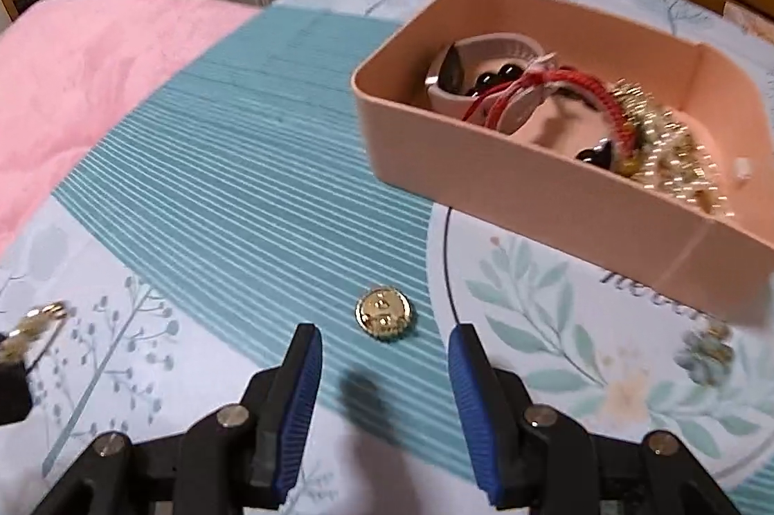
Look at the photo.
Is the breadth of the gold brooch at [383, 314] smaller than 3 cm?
yes
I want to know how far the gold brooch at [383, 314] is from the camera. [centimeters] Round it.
15 cm
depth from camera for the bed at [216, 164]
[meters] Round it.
0.21 m
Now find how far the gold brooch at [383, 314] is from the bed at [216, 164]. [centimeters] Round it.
12 cm
